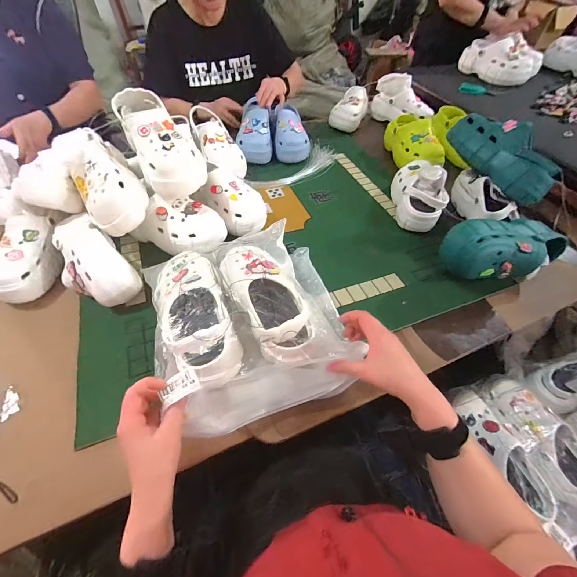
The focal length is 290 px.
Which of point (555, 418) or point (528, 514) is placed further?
point (555, 418)

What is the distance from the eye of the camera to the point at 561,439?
2.004 feet

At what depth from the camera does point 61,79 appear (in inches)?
39.19

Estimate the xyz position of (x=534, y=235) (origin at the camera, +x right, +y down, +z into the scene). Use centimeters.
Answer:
(48.8, -10.4, 58.1)

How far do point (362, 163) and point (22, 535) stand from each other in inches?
45.99

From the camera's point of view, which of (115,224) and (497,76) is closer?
(115,224)

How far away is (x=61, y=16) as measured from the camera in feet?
3.086

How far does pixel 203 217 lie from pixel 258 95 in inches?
21.28

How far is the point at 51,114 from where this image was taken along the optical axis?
2.893 ft

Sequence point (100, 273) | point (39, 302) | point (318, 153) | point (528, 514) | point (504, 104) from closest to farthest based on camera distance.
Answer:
point (528, 514) < point (100, 273) < point (39, 302) < point (318, 153) < point (504, 104)

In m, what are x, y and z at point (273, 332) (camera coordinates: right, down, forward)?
(-0.022, 0.063, 0.423)

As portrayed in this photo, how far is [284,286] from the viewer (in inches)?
19.10

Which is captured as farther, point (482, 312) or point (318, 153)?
point (318, 153)

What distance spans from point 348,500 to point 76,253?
615mm

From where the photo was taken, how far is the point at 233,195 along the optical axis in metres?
0.654

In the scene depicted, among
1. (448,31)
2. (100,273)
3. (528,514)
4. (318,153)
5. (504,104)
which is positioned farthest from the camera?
(448,31)

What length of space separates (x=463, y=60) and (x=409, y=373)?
152.2 centimetres

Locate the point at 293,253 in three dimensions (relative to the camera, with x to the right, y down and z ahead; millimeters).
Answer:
(10, -78, 660)

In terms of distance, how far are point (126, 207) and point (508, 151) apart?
83.1cm

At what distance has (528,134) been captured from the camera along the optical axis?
660 millimetres

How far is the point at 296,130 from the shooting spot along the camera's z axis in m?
0.891

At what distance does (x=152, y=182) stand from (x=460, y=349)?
67.5 centimetres

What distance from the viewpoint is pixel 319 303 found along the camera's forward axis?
56.9 centimetres
